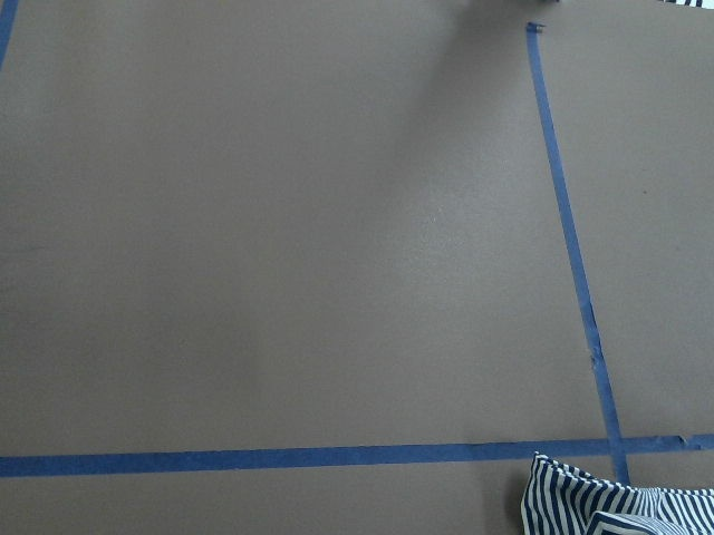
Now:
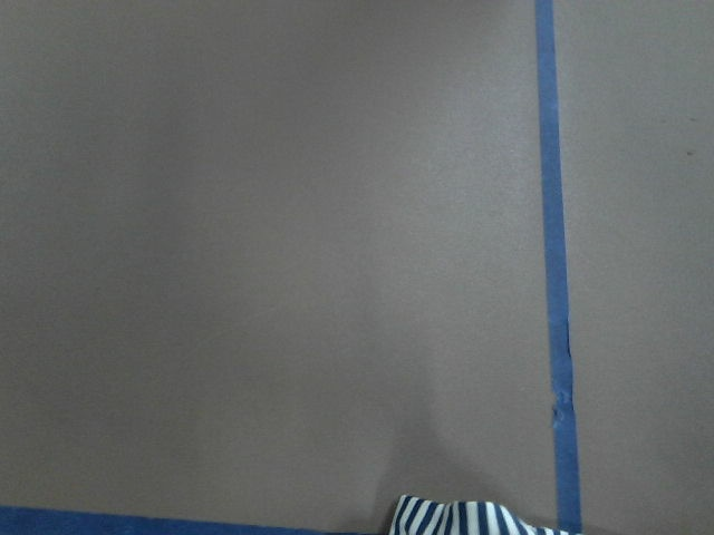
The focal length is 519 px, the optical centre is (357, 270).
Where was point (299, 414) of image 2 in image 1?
[443, 375]
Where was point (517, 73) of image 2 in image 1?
[533, 146]
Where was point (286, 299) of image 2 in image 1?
[420, 304]
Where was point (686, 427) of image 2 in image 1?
[668, 362]
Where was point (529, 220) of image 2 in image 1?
[557, 242]
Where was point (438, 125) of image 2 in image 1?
[492, 184]
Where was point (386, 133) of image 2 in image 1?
[460, 191]
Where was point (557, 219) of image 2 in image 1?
[574, 240]
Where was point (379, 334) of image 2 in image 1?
[481, 321]
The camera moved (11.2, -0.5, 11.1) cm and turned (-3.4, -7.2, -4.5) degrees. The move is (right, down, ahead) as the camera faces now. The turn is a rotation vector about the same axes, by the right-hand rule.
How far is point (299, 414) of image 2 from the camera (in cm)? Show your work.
Match in image 1: (443, 375)
Lens distortion: small
Corrected for the turn = (443, 375) rotated by (3.4, 7.2, 4.5) degrees = (503, 355)
Parallax in x = 503 - 299 = 204 px
Pixels from centre = 503 - 357 = 146 px
Depth = (focal length * move right - pixels from centre * move ahead) / parallax = (519 * 11.2 - 146 * 11.1) / 204 = (5812.8 - 1620.6) / 204 = 4192.2 / 204 = 20.6 cm
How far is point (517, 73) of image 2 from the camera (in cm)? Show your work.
Match in image 1: (533, 146)
Lens distortion: small
Corrected for the turn = (533, 146) rotated by (3.4, 7.2, 4.5) degrees = (624, 123)
Parallax in x = 624 - 517 = 107 px
Pixels from centre = 624 - 357 = 267 px
Depth = (focal length * move right - pixels from centre * move ahead) / parallax = (519 * 11.2 - 267 * 11.1) / 107 = (5812.8 - 2963.7) / 107 = 2849.1 / 107 = 26.6 cm
